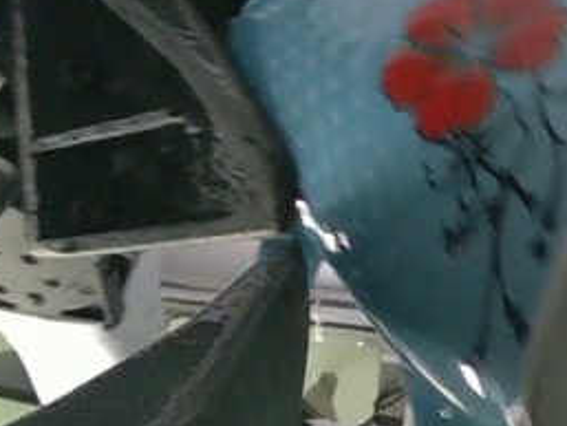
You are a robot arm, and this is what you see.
Check which of the spot at pixel (23, 18) and the spot at pixel (219, 182) is farther from the camera.
the spot at pixel (23, 18)
Compared with the spot at pixel (148, 422), is the spot at pixel (466, 171) closer to the camera? Yes or no?
no
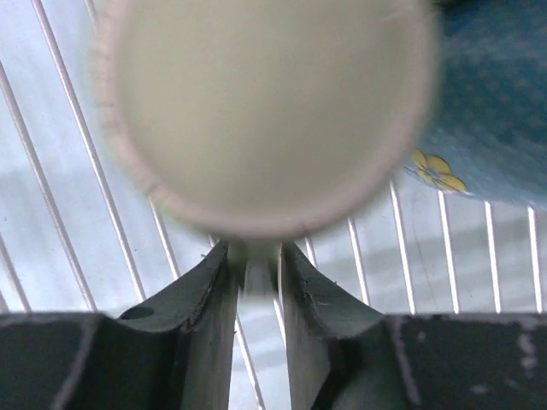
Check which of the spot at pixel (162, 300) and the spot at pixel (77, 41) is farther from the camera.
the spot at pixel (77, 41)
Compared with the spot at pixel (197, 243), is the spot at pixel (483, 61) closer to the camera? Yes or no?
yes
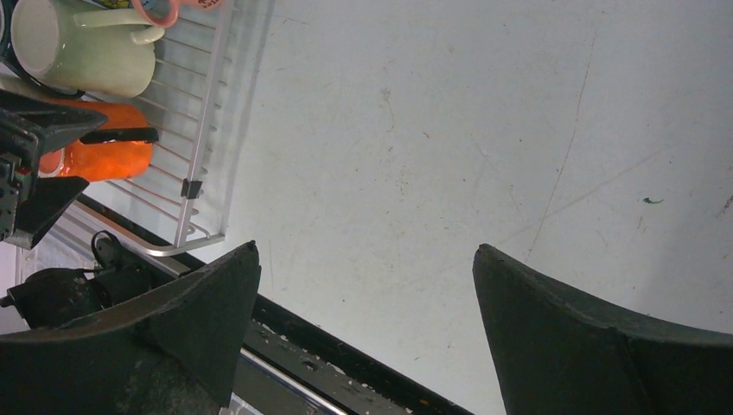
Check which of the spot at pixel (178, 72) and the spot at pixel (596, 341) is farther from the camera.
the spot at pixel (178, 72)
Compared with the spot at pixel (193, 92), is the spot at pixel (575, 54) closer to the camera? Yes or no?
yes
